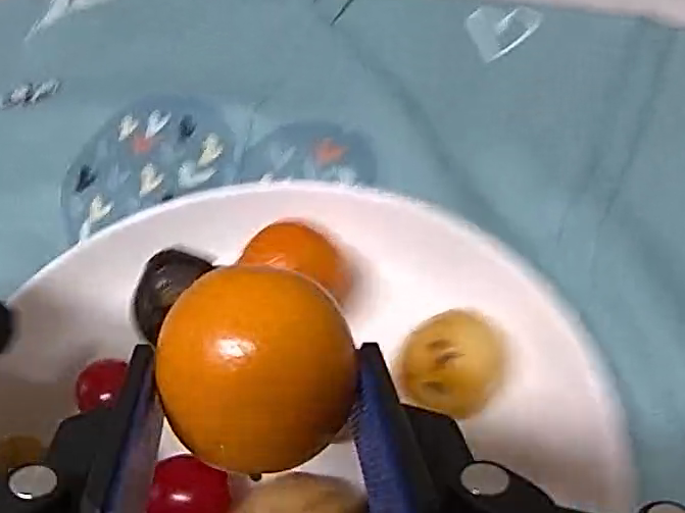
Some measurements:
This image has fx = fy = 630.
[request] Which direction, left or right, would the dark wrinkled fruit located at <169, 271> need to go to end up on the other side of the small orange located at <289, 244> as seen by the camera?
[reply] Right
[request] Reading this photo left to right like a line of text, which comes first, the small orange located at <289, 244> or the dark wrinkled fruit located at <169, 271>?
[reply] The dark wrinkled fruit
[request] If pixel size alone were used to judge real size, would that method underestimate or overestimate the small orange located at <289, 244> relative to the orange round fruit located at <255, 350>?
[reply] Underestimate
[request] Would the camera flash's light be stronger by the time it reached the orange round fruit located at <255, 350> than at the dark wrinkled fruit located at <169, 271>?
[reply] Yes
